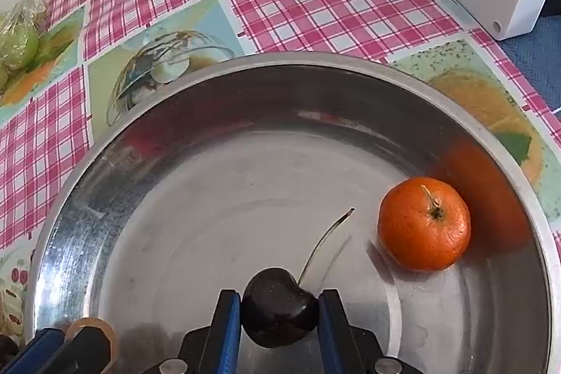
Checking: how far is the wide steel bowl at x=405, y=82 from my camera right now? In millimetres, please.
Approx. 137 millimetres

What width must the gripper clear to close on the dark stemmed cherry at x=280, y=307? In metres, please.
Approx. 0.027 metres

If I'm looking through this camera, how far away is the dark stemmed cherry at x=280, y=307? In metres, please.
Approx. 0.115 metres

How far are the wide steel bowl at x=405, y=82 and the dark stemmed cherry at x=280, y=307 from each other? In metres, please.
Approx. 0.103 metres

